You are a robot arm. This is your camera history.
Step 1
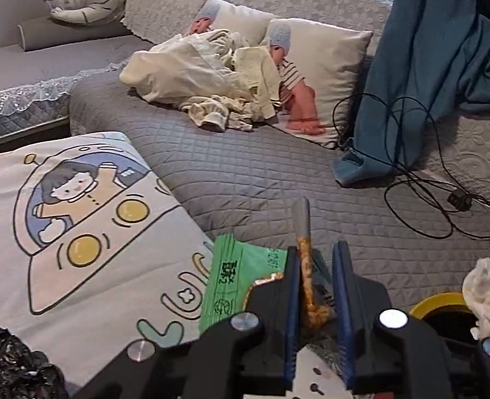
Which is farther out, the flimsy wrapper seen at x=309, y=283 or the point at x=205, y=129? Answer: The point at x=205, y=129 lies farther out.
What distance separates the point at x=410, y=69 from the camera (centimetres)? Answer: 85.8 centimetres.
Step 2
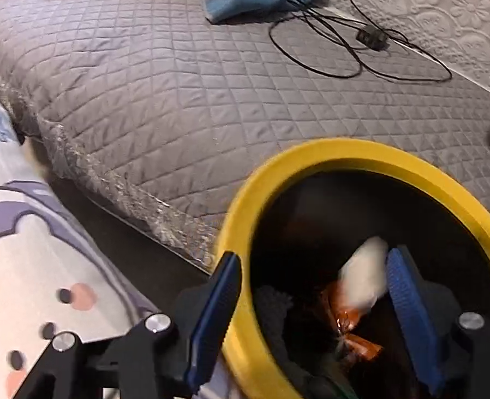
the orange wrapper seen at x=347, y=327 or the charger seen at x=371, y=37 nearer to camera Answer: I'd say the orange wrapper.
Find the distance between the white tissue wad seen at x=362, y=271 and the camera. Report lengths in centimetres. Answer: Close to 34.2 centimetres.
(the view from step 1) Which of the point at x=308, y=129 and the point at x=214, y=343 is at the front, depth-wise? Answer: The point at x=214, y=343 is in front.
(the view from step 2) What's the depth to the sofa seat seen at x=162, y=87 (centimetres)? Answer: 43.3 centimetres.
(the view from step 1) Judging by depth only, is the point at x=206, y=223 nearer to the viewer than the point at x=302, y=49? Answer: Yes.
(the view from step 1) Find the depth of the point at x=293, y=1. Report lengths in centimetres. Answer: 114.7 centimetres from the camera.
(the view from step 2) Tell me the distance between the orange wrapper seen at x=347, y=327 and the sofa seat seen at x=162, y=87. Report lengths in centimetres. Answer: 39.1 centimetres
